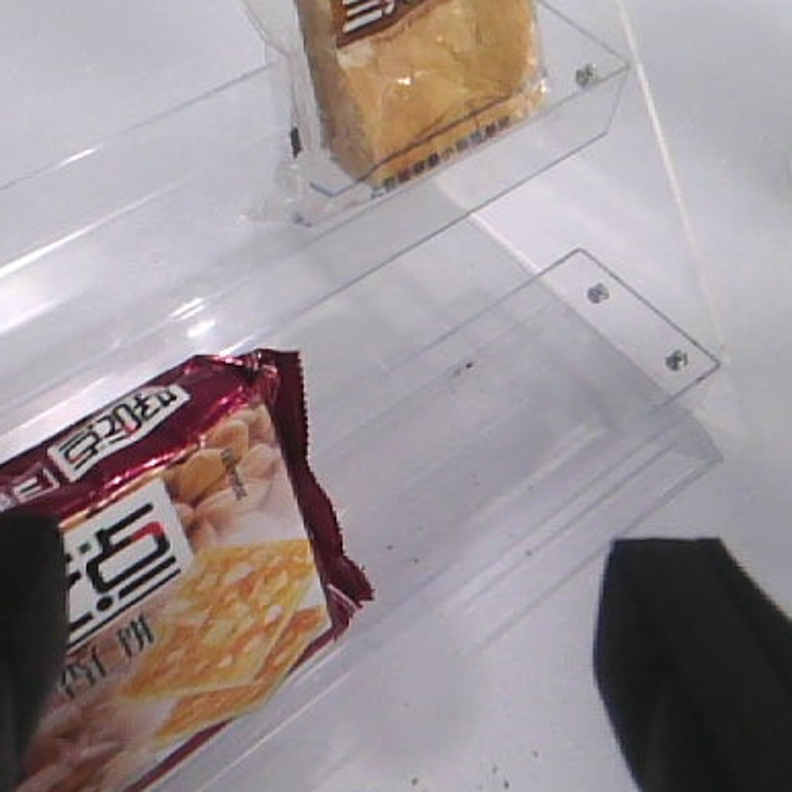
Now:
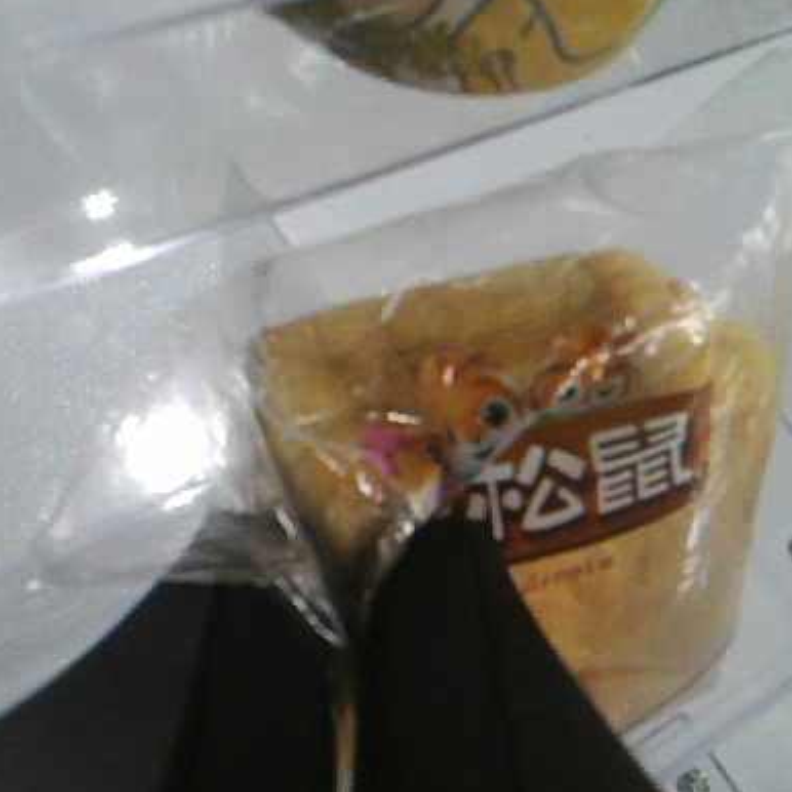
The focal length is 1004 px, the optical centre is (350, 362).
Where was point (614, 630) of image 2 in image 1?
[446, 50]
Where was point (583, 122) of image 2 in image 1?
out of view
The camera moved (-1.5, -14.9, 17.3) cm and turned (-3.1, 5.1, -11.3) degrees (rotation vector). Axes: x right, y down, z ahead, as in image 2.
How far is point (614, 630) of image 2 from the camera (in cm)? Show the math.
Same point in image 1: (446, 50)
Lens distortion: small
Without the rotation = (446, 50) rotated by (3.1, -5.1, 11.3) degrees = (423, 9)
Disparity in y = 9 - 630 = -621 px
Pixels from centre = 9 - 362 = -353 px
Depth = (focal length · move down - pixels from centre · move ahead) / disparity = (1004 · (-14.9) - (-353) · 17.3) / (-621) = (-14959.6 - (-6106.9)) / (-621) = -8852.7 / (-621) = 14.3 cm
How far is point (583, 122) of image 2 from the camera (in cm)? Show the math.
Same point in image 1: out of view, so can't triangulate
Depth by eye ≈ 42.7 cm
